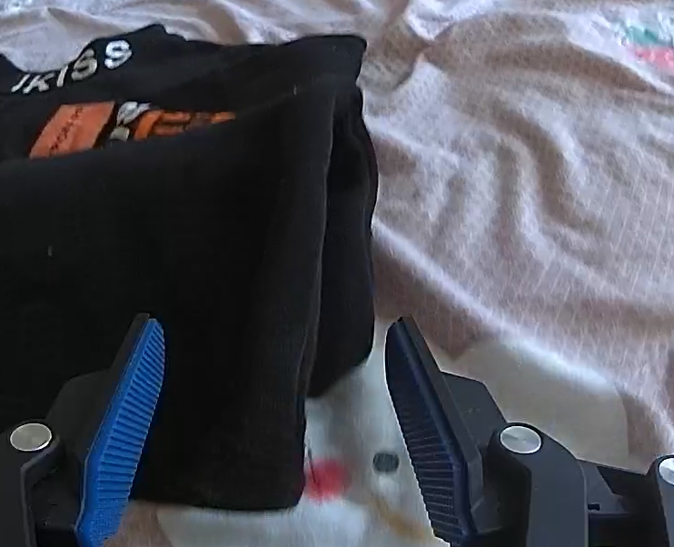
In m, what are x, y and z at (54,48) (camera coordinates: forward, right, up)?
(0.382, -0.228, 0.178)

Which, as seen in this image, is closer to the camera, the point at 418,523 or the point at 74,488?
the point at 74,488

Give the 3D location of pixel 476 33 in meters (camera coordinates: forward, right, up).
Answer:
(0.269, 0.076, 0.124)

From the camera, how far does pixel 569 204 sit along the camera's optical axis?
198 mm

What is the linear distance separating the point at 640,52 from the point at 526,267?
170mm

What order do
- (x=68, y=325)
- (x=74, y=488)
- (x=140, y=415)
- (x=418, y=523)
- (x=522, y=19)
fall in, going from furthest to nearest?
(x=522, y=19) → (x=68, y=325) → (x=418, y=523) → (x=140, y=415) → (x=74, y=488)

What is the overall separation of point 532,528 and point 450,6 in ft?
1.051

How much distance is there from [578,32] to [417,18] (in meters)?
0.091

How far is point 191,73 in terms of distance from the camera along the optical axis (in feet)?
0.966

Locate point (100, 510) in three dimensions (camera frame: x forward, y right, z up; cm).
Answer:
(7.0, -3.2, -3.5)

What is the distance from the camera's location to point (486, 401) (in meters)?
0.092

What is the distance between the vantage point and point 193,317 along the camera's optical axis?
6.19 inches

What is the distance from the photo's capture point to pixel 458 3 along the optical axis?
31.1cm

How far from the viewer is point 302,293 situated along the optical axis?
0.146m

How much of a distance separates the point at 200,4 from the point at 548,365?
14.17 inches

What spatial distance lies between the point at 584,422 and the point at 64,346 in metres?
0.159

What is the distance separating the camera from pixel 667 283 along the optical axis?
169 millimetres

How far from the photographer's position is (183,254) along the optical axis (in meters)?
0.160

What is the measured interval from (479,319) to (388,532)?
68 millimetres

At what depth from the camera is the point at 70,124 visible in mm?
269

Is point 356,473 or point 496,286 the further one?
point 496,286

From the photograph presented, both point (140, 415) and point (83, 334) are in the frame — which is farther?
point (83, 334)

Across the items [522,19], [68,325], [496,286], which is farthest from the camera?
[522,19]
